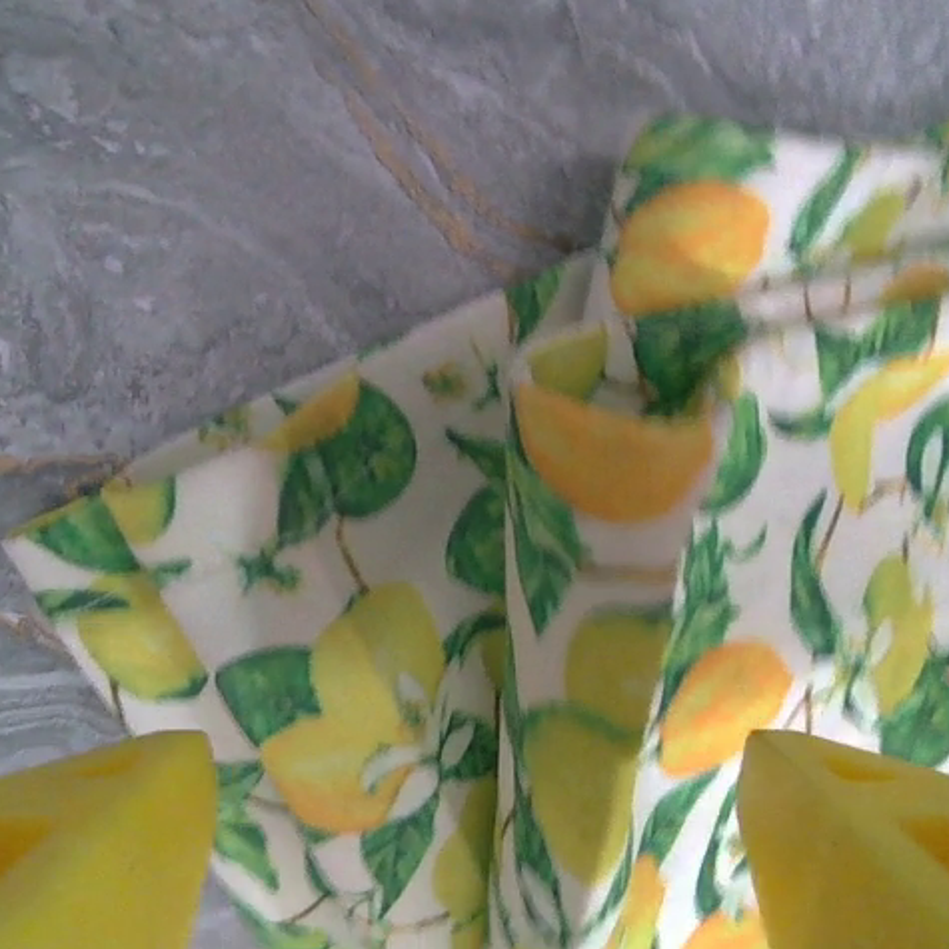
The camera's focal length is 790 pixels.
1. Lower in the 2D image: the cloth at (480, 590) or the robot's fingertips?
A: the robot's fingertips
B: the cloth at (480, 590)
A: the robot's fingertips
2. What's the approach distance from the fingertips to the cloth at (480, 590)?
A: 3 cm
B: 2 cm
A: 3 cm
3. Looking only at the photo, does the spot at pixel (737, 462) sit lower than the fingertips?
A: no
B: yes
A: no
